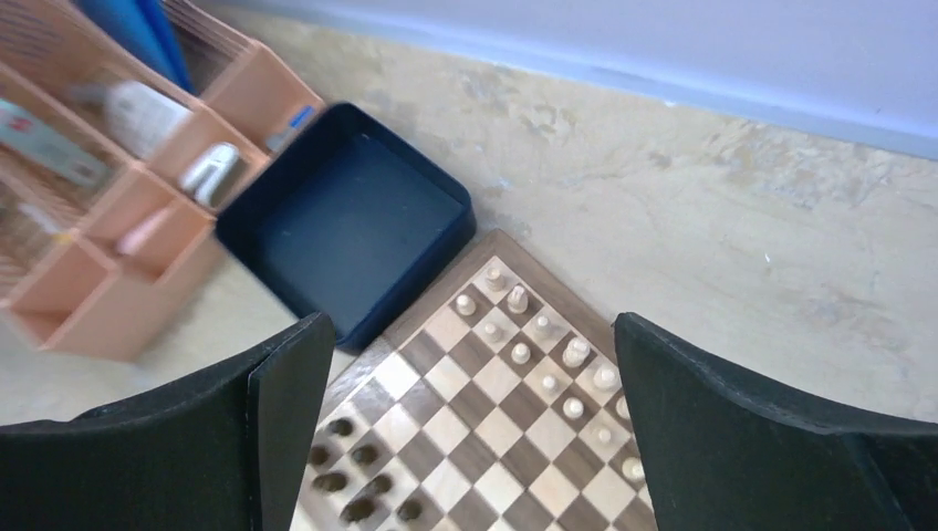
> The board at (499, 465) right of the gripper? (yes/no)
Yes.
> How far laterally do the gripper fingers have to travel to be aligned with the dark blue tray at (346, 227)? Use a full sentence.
The left-right offset of the dark blue tray with respect to the end effector is 13.2 centimeters to the left.
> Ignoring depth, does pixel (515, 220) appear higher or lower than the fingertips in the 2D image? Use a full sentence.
In the 2D image, pixel (515, 220) appears higher than the fingertips.
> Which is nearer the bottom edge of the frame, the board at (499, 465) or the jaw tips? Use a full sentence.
The board at (499, 465) is nearer the bottom of the frame than the jaw tips.
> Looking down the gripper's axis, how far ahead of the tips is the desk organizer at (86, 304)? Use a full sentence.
The along-axis distance from the fingertips to the desk organizer at (86, 304) works out to 14.6 centimeters.
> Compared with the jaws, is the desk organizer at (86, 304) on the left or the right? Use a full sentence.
The desk organizer at (86, 304) is positioned to the gripper's left.
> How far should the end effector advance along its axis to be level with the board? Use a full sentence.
The gripper's remaining advance to be level with the board is 3.8 centimeters.
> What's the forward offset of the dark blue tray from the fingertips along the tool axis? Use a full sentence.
For the fingertips to be even with the dark blue tray, the arm must advance 26.1 centimeters.
